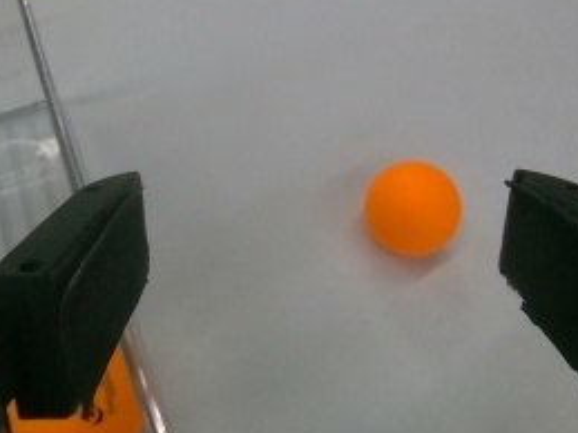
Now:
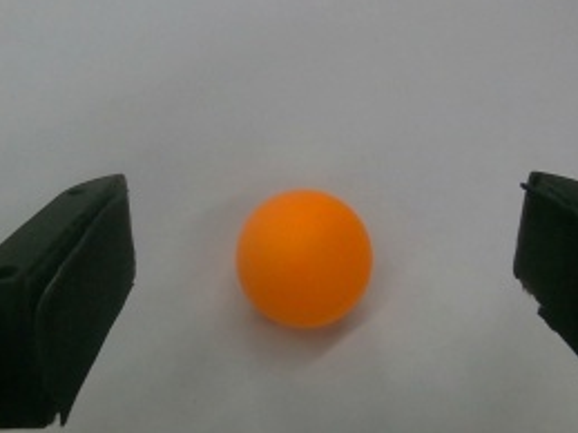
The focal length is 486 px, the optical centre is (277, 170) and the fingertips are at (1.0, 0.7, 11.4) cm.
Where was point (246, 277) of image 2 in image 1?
[373, 219]
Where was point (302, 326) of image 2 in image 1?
[409, 255]
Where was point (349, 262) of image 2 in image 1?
[444, 213]
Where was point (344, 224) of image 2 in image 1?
[440, 186]
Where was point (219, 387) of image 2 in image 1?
[349, 294]
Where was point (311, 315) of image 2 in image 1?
[416, 248]
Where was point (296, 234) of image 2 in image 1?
[405, 193]
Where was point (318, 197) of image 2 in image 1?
[421, 166]
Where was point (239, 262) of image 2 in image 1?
[367, 209]
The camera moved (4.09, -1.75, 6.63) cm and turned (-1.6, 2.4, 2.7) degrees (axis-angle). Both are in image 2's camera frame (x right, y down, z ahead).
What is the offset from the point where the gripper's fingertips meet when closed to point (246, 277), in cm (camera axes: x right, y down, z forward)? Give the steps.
Match in image 1: (373, 219)
Lens distortion: small
With the camera's turn undone = (373, 219) rotated by (1.6, -2.4, -2.7) degrees = (354, 201)
Disparity in x = 354 - 246 = 108 px
Pixels from centre = 354 - 277 = 77 px
Depth = (focal length × move right - pixels from centre × move ahead) / disparity = (486 × 4.09 - 77 × 6.63) / 108 = (1987.74 - 510.51) / 108 = 1477.23 / 108 = 13.7 cm
Right of the camera = (x - centre x) × depth / focal length = (246 - 277) × 13.7 / 486 = -0.9 cm
Down from the camera = (y - centre y) × depth / focal length = (277 - 170) × 13.7 / 486 = 3.0 cm
From the fingertips = (right, down, depth) - fingertips = (-0.9, 3.0, 13.7) - (1.0, 0.7, 11.4) = (-1.9, 2.3, 2.3) cm
Would the fingertips close on that exact spot? no
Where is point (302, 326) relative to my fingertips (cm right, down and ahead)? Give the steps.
Match in image 1: (409, 255)
Lens distortion: small
With the camera's turn undone = (409, 255) rotated by (1.6, -2.4, -2.7) degrees = (390, 235)
Disparity in y = 235 - 326 = -91 px
Pixels from centre = 235 - 170 = 65 px
Depth = (focal length × move down - pixels from centre × move ahead) / disparity = (486 × (-1.75) - 65 × 6.63) / (-91) = (-850.5 - 430.95) / (-91) = -1281.45 / (-91) = 14.1 cm
Right of the camera = (x - centre x) × depth / focal length = (302 - 277) × 14.1 / 486 = 0.7 cm
Down from the camera = (y - centre y) × depth / focal length = (326 - 170) × 14.1 / 486 = 4.5 cm
From the fingertips = (right, down, depth) - fingertips = (0.7, 4.5, 14.1) - (1.0, 0.7, 11.4) = (-0.3, 3.8, 2.7) cm
Would the fingertips close on that exact spot? no
